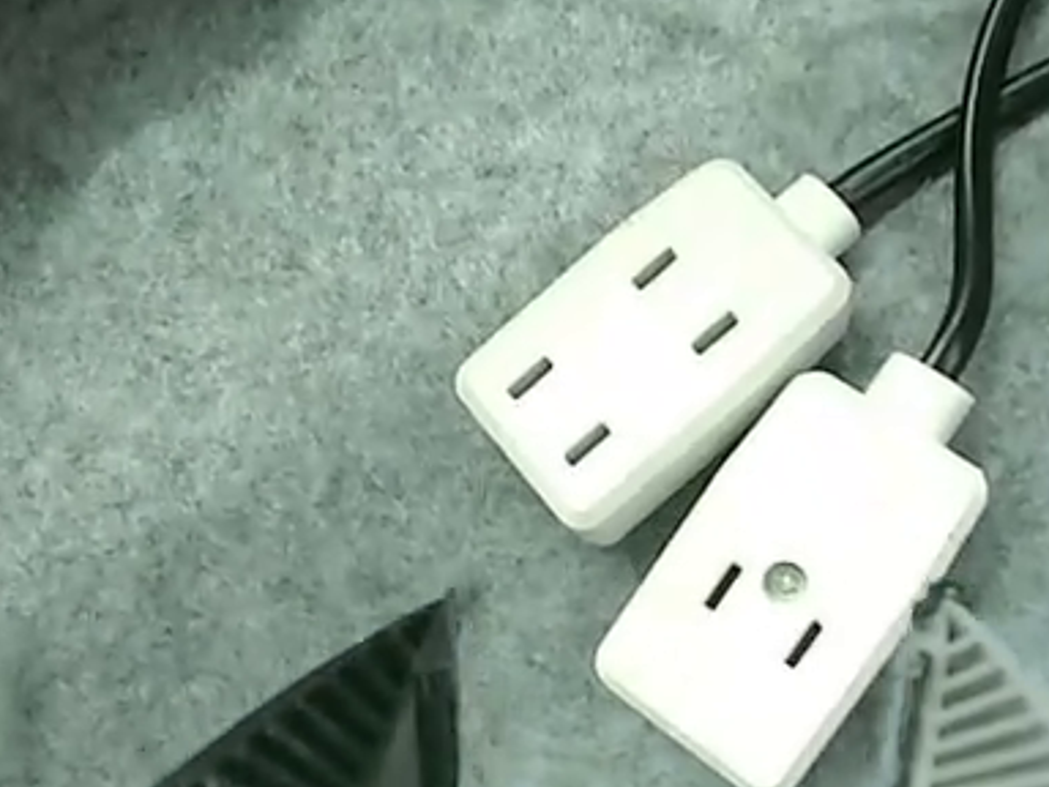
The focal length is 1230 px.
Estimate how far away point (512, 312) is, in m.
0.190
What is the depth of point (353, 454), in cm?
19.7
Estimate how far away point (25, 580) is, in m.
0.215
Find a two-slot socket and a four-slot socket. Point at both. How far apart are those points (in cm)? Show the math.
Two-slot socket: pixel (793, 583), depth ≈ 15.6 cm
Four-slot socket: pixel (656, 345), depth ≈ 16.0 cm
Offset across the image ≈ 3.5 cm
Depth offset = 16.0 − 15.6 = 0.4 cm
Distance = √(offset across the image² + depth offset²) = √(3.5² + 0.4²) = 3.5 cm
